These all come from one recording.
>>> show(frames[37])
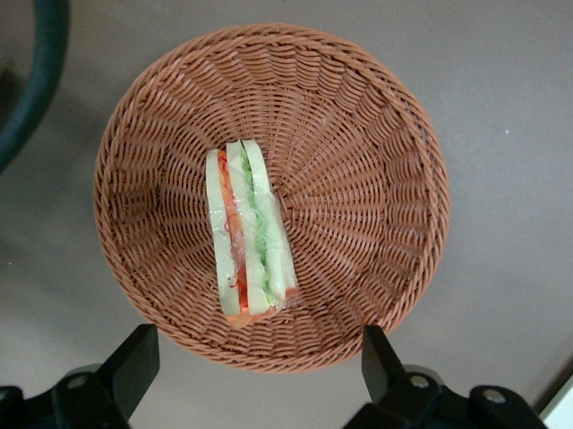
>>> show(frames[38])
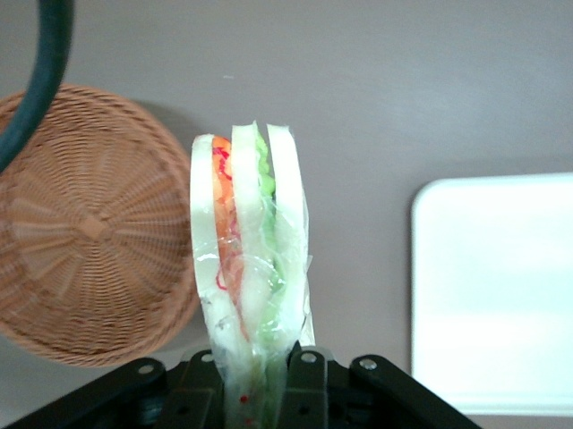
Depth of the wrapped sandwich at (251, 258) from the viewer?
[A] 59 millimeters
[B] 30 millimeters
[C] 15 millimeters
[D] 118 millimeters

[D]

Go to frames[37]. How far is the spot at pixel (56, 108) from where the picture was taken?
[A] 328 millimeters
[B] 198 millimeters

[A]

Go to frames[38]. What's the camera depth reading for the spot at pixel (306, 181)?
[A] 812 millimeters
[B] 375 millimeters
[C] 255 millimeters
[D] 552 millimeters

[B]

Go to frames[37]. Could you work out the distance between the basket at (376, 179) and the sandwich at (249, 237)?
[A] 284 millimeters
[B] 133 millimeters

[B]

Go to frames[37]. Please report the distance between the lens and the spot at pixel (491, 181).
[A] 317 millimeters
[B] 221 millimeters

[A]

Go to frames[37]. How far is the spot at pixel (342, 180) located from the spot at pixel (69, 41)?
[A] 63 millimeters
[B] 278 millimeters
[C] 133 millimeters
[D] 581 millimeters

[B]

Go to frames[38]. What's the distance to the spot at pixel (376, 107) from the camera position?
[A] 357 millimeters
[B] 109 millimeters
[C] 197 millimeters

[A]

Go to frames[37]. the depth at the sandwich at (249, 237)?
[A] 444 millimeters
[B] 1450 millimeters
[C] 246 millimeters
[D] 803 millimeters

[C]

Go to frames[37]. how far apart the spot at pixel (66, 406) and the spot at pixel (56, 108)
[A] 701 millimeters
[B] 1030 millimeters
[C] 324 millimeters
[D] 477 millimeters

[C]

